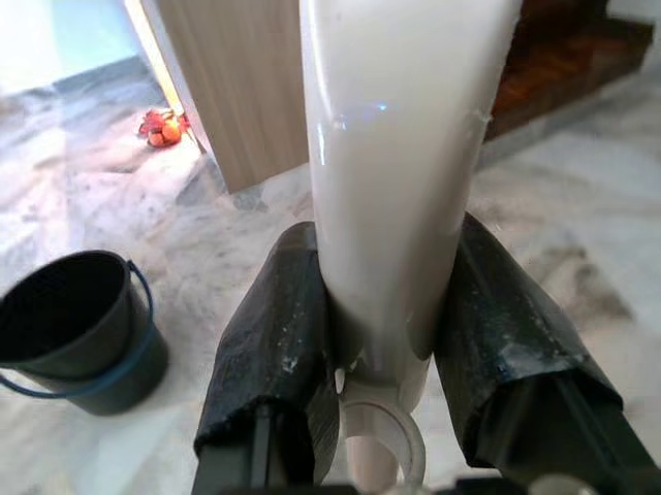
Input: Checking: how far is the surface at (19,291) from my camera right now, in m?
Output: ~0.858 m
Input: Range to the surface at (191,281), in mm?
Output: ~1159 mm
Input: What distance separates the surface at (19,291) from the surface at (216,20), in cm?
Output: ~81.1 cm
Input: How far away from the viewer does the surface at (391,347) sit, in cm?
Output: ~6.7 cm
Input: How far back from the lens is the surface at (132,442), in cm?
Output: ~85.1 cm
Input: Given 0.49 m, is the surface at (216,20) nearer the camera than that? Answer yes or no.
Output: no
